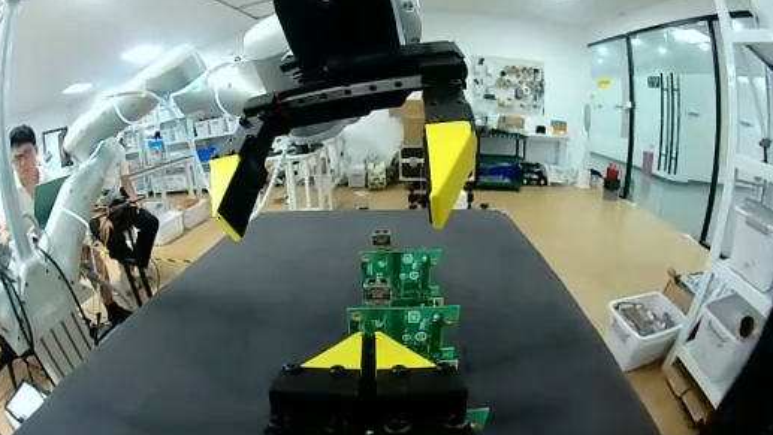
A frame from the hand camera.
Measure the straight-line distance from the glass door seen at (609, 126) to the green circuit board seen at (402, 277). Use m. 4.671 metres
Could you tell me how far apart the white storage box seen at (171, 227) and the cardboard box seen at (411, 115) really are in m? 3.082 metres
